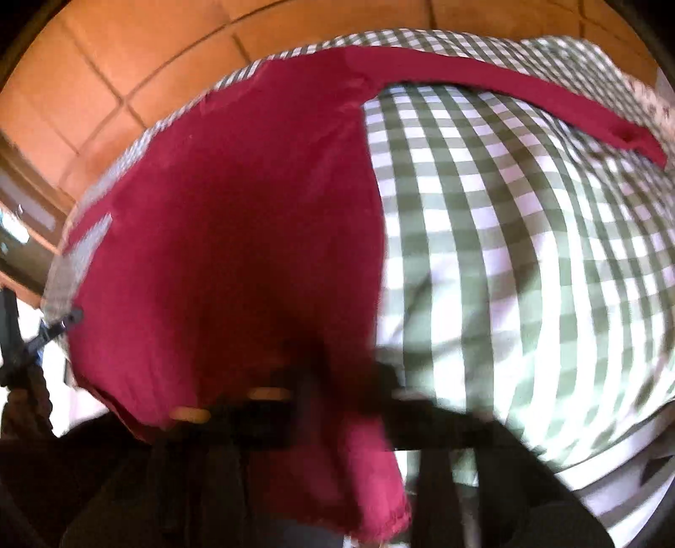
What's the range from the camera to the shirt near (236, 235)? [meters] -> It's about 0.153 m away.
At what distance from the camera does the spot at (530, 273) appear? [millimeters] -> I'd estimate 111 mm.
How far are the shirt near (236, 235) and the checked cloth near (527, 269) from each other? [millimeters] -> Just about 171 mm.
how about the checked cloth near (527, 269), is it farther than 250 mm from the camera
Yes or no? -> no
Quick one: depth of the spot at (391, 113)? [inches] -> Its depth is about 8.0 in.
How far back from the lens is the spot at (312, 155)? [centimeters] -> About 16.7 cm from the camera.
